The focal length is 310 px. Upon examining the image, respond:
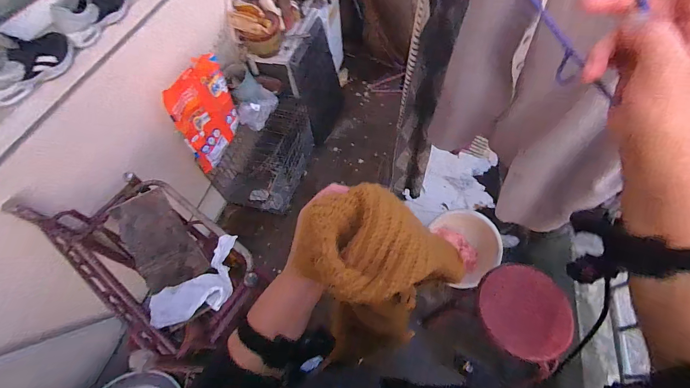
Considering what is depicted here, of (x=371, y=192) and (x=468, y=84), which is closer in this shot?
(x=371, y=192)

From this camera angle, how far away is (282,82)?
5.051 ft

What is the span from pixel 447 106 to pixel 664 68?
581 mm

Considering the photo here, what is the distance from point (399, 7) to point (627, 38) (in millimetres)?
1971

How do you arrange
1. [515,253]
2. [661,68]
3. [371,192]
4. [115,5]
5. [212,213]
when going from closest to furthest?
[661,68], [371,192], [115,5], [515,253], [212,213]

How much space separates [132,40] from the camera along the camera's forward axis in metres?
1.03

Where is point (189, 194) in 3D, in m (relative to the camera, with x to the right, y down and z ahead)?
(-0.726, 0.001, 1.438)

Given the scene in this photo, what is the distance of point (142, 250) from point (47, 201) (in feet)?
1.05

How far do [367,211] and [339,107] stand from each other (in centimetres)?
186.9

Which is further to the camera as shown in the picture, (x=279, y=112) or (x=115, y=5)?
(x=279, y=112)

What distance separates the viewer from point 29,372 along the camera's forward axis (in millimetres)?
887

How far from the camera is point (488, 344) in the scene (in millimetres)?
900

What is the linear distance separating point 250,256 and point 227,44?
1109 mm

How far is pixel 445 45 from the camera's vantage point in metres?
0.80

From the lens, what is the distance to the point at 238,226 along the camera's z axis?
165.5 centimetres

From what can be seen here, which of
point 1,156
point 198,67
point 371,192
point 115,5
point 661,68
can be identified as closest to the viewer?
point 661,68

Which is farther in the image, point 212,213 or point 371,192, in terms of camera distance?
point 212,213

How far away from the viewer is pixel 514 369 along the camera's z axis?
2.816ft

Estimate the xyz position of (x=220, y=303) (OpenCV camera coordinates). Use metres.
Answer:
(-0.321, 0.282, 0.792)

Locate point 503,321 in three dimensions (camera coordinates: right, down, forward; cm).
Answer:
(47.0, 38.0, 91.8)

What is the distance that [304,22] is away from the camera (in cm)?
161.8

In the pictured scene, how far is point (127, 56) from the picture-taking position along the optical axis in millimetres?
1029

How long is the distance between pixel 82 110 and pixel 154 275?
0.56m
